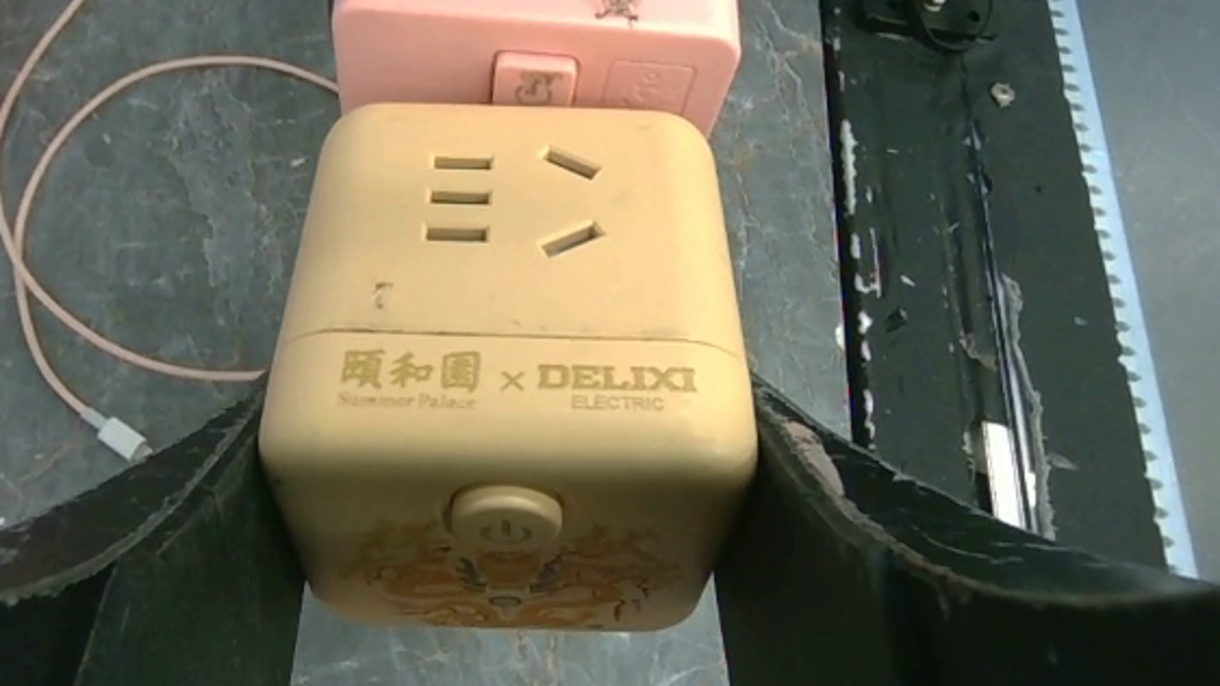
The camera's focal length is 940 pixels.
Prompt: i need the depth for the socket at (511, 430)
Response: The camera is 99mm from the socket at (511, 430).

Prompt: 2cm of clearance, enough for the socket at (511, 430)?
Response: nope

